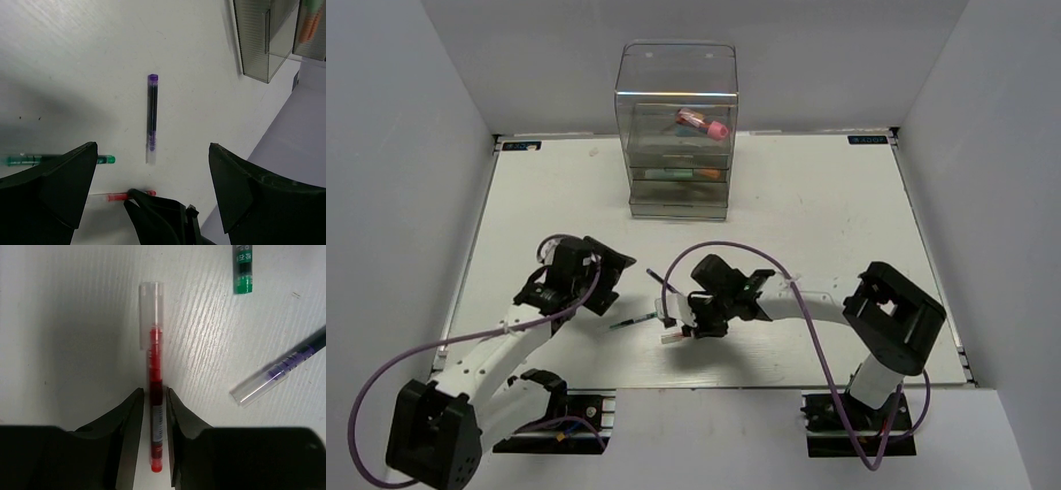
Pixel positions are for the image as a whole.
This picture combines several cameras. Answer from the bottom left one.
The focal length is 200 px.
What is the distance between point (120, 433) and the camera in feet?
0.264

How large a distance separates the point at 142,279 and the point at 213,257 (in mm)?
49

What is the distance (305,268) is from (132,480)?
7.04 inches

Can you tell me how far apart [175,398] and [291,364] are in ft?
0.306

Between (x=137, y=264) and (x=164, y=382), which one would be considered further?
(x=164, y=382)

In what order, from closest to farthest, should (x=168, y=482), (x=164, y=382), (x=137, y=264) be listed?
1. (x=137, y=264)
2. (x=164, y=382)
3. (x=168, y=482)

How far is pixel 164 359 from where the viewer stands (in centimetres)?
14.6

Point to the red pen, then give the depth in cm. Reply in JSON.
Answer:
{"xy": [155, 347], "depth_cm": 14.2}

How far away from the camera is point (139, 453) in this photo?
162 millimetres

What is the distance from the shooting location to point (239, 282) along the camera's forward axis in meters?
0.133

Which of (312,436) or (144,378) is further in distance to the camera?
(144,378)

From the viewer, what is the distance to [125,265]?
0.129 m

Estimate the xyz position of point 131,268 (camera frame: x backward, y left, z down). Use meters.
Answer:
(-0.130, 0.021, -0.067)

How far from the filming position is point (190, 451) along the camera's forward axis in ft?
0.152

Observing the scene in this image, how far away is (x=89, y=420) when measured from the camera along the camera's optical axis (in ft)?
0.502

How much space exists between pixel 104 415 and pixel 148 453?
8.6 centimetres

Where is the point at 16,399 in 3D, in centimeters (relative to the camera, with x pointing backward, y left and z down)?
(-14.5, 10.8, 2.1)

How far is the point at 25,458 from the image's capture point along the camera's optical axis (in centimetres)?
3.1
